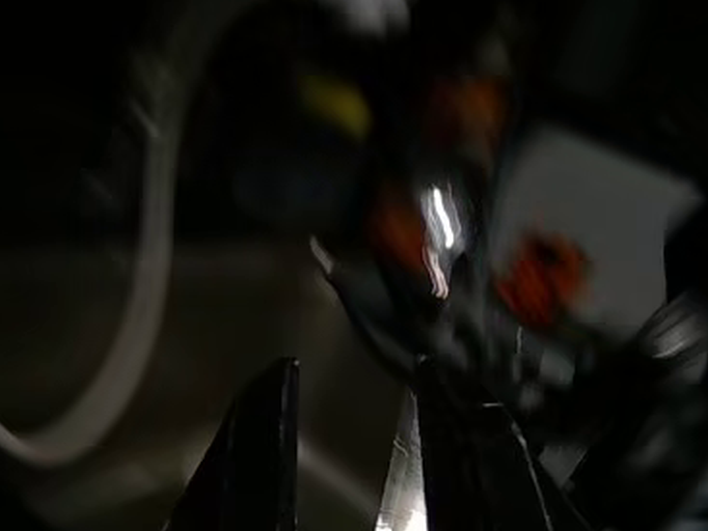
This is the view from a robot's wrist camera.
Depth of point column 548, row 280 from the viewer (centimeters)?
83.4cm
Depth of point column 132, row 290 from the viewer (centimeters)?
55.6cm
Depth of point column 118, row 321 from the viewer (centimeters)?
55.4cm
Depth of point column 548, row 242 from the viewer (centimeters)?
84.4cm
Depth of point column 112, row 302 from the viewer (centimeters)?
54.3cm
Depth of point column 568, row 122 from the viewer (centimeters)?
85.8cm
